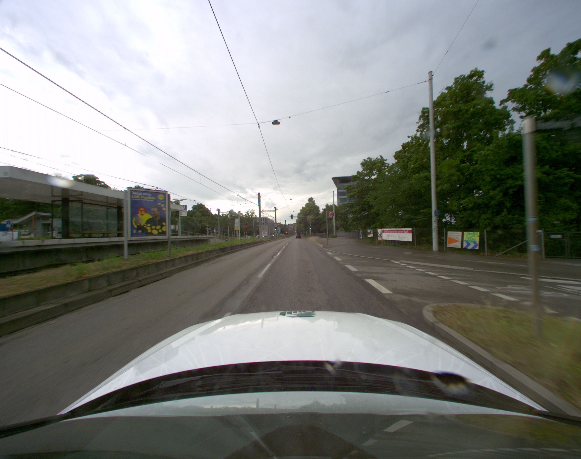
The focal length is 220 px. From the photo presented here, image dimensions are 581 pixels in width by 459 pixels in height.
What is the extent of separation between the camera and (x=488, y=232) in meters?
13.3

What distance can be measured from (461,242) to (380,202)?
6.03m

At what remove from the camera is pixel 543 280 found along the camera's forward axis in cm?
700

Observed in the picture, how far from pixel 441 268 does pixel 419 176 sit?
8952 millimetres

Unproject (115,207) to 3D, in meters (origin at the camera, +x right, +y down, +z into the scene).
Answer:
(-12.72, -1.45, 15.43)

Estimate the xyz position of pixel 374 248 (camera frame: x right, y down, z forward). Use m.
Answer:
(6.22, 1.54, 16.88)

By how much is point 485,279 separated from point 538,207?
10122mm

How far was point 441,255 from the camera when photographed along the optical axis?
12.4 m

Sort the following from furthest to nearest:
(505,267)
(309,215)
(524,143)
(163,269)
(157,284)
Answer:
(309,215) → (505,267) → (163,269) → (157,284) → (524,143)

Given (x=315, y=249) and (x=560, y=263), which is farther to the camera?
(x=315, y=249)

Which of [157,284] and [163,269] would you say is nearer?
[157,284]

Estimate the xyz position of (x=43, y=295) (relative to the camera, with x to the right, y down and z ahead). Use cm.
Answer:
(-486, 128, 420)

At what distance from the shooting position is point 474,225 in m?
14.6

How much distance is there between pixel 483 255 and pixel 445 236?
7.35 ft

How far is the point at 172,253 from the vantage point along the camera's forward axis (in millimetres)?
9449

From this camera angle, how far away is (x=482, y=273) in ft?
25.4

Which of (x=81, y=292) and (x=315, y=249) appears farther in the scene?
(x=315, y=249)

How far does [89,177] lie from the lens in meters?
37.8

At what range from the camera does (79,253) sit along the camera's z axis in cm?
1058

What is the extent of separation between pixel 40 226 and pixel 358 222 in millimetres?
61792

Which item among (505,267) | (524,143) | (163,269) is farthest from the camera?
(505,267)

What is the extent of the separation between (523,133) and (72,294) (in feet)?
27.6

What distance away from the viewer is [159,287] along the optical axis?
243 inches
